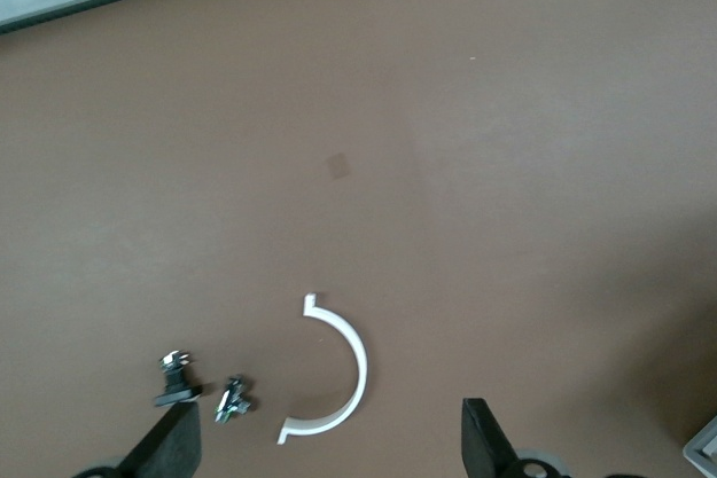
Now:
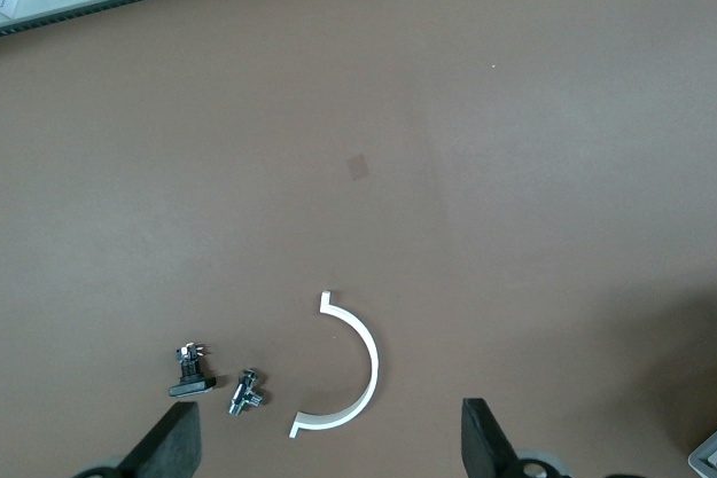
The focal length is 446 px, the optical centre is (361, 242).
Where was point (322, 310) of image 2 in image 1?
[307, 312]
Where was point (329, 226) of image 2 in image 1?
[311, 227]
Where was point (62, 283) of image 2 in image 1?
[41, 295]
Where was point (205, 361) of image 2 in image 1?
[191, 369]
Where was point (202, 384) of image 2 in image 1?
[188, 393]
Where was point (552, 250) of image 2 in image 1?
[538, 244]
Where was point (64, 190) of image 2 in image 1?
[40, 200]
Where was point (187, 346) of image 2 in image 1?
[172, 355]
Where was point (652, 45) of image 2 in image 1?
[632, 32]
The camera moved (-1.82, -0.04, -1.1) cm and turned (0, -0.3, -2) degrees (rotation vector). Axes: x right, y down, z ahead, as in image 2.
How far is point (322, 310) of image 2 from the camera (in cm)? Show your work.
In image 1: (307, 312)
Lens distortion: small
With the camera's turn undone = (307, 312) rotated by (0, 0.3, 2) degrees = (307, 310)
Disparity in x = 307 - 322 = -15 px
Pixels from centre = 307 - 361 = -54 px
Depth = (focal length · move right - pixels from centre · move ahead) / disparity = (446 · (-1.82) - (-54) · (-1.1)) / (-15) = (-811.72 - 59.4) / (-15) = -871.12 / (-15) = 58.1 cm
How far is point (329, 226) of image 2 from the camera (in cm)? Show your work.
In image 1: (311, 227)
Lens distortion: small
With the camera's turn undone = (311, 227) rotated by (0, 0.3, 2) degrees = (314, 225)
Disparity in x = 314 - 329 = -15 px
Pixels from centre = 314 - 361 = -47 px
Depth = (focal length · move right - pixels from centre · move ahead) / disparity = (446 · (-1.82) - (-47) · (-1.1)) / (-15) = (-811.72 - 51.7) / (-15) = -863.42 / (-15) = 57.6 cm
